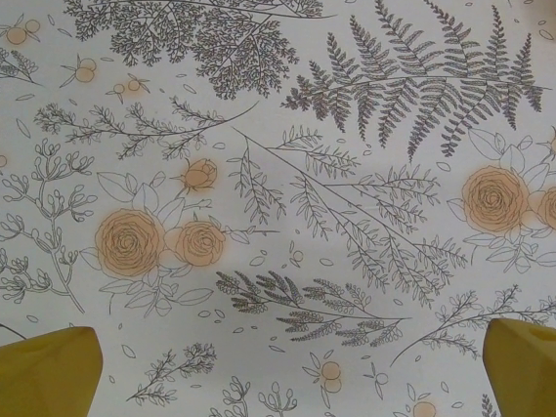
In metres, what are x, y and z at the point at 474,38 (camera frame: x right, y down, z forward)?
(0.121, -0.105, 0.230)

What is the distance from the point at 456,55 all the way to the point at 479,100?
3.1 centimetres

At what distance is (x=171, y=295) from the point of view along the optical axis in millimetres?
219

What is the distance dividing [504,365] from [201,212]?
17.0cm

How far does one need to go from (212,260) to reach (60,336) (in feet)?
0.443

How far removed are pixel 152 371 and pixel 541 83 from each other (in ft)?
0.946

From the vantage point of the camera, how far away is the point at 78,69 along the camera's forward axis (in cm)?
22.7

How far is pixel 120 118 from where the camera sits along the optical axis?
225 millimetres

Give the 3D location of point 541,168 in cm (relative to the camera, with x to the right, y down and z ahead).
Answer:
(15.9, -2.4, 22.6)

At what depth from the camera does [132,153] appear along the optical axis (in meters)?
0.224

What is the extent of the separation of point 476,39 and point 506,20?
2.4cm

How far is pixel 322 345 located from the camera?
8.58 inches

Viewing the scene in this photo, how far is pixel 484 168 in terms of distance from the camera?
0.225m

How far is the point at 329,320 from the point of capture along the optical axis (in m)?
0.219

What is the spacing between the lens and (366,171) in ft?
0.737

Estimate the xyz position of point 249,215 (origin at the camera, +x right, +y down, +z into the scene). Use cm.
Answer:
(-1.7, 0.4, 22.2)

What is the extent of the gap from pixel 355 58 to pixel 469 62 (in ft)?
0.232

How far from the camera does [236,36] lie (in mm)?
229
